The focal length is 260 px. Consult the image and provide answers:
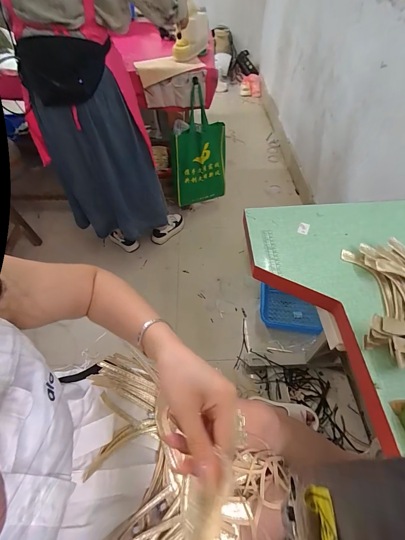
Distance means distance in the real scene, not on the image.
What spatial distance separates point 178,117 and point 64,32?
0.621 m

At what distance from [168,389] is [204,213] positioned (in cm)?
152.5

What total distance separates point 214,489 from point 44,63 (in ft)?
3.600

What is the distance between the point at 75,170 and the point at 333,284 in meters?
1.030

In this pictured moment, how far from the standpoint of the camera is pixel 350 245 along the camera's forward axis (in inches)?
20.30

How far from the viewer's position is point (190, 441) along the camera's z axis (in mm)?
229

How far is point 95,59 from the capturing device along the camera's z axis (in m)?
0.768

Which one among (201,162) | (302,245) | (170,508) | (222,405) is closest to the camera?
(222,405)

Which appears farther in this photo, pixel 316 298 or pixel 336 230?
pixel 336 230

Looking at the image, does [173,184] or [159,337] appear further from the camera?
[173,184]

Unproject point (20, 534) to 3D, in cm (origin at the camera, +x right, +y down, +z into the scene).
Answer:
(-14.8, 21.4, 21.4)

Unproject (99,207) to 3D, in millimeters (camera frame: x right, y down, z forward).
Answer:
(-459, -277, 1177)

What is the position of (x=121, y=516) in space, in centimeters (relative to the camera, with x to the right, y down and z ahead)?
(-11.8, 35.6, 38.2)

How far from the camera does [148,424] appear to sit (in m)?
0.478

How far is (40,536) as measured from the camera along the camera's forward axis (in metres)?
0.225

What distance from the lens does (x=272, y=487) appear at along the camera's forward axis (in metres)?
0.494

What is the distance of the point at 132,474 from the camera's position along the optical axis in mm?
410

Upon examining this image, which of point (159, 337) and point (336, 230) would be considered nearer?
point (159, 337)

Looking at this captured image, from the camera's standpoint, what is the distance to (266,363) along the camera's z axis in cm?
105.4

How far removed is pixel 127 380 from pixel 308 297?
36.7 cm

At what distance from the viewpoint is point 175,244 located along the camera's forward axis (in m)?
1.518

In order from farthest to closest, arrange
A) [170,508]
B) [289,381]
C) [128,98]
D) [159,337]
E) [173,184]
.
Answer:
[173,184] → [289,381] → [128,98] → [170,508] → [159,337]

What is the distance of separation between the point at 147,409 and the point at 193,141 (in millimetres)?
1177
